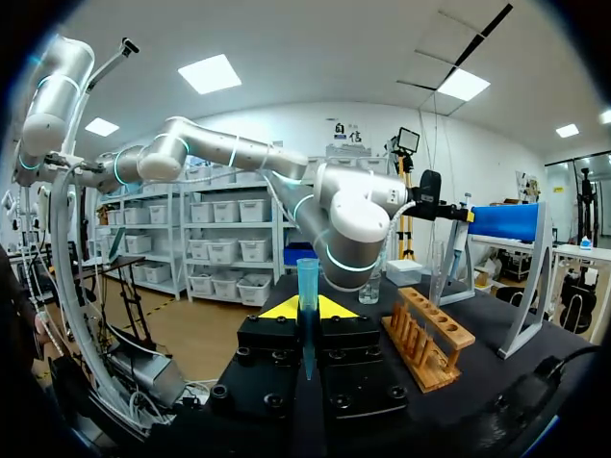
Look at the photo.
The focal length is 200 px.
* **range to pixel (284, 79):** 1.93 metres
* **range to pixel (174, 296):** 2.18 metres
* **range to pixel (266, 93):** 2.22 metres
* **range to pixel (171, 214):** 2.05 metres
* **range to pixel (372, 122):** 2.41 metres
